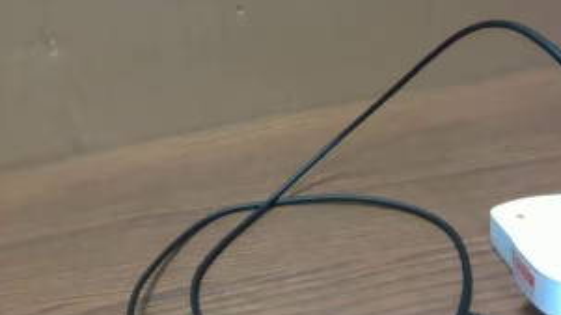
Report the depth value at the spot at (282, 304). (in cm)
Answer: I'd estimate 38.2 cm.
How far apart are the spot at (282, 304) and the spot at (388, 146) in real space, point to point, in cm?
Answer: Around 21.3 cm, point to point.
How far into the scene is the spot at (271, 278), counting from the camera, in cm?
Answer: Roughly 40.6 cm.
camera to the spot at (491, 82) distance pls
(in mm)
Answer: Somewhere near 627 mm.
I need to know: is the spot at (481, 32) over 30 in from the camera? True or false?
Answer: False
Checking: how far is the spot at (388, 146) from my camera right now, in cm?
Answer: It's 54.6 cm away.
